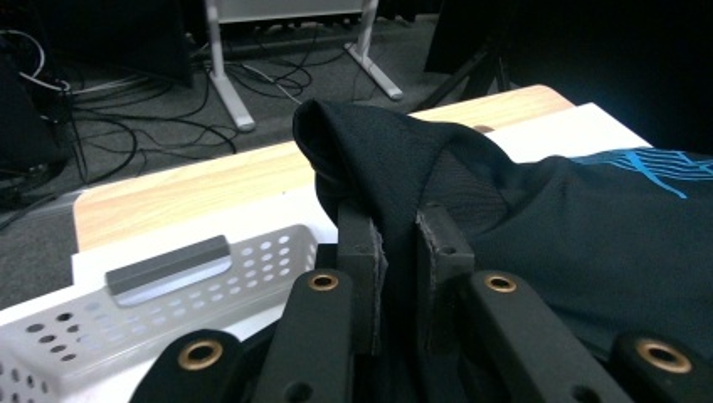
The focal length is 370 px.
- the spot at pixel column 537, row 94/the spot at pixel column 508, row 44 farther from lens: the spot at pixel column 508, row 44
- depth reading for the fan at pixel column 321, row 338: not in frame
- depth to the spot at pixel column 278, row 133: 1.45 m
